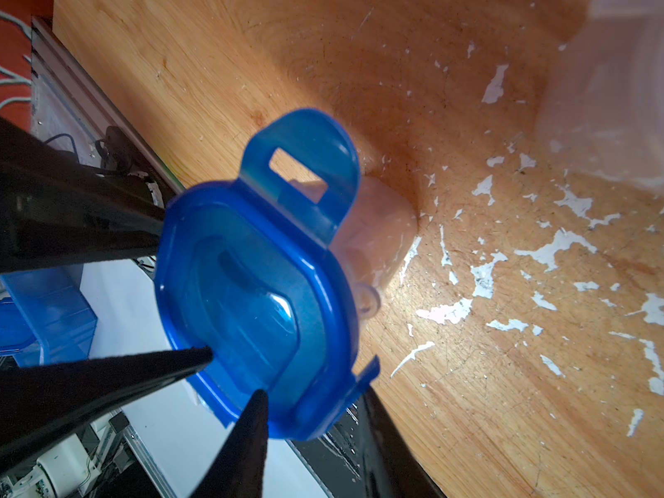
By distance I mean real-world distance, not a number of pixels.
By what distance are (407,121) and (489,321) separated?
0.138m

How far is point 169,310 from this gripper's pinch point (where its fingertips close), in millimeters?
68

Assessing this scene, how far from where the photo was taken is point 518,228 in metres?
0.179

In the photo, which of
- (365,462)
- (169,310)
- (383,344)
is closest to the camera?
(365,462)

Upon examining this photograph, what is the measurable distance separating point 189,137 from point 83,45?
0.212 m

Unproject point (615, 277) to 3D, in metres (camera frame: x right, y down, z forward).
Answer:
(0.156, 0.014, 0.165)

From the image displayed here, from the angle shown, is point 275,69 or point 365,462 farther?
point 275,69

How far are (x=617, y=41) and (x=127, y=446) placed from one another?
87.0 cm

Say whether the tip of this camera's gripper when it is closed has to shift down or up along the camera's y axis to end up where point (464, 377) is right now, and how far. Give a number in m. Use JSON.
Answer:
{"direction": "down", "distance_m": 0.040}

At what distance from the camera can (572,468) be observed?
20.0cm

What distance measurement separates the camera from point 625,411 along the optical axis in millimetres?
179

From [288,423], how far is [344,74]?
0.203 meters

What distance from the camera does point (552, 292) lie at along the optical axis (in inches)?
7.07

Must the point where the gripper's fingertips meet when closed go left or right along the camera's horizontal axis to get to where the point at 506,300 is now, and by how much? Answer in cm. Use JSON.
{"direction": "right", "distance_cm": 11.9}

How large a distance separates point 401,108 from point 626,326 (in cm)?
17.6

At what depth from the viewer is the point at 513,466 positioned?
217 millimetres

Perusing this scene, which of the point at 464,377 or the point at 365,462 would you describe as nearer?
the point at 365,462

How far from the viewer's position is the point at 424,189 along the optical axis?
196mm

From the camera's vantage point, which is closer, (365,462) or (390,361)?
(365,462)

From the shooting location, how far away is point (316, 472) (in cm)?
31.5

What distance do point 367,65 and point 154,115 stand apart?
0.248m

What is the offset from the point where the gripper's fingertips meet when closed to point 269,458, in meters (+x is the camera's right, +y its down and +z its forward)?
(-0.074, 0.196, 0.254)

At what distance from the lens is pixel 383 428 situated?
0.076 metres

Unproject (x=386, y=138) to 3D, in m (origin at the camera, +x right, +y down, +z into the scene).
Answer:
(0.038, -0.073, 0.198)

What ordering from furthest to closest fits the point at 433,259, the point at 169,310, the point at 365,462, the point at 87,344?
the point at 87,344 → the point at 433,259 → the point at 169,310 → the point at 365,462

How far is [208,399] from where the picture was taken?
0.114 metres

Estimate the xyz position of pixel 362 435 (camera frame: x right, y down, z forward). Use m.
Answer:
(0.009, 0.055, 0.090)
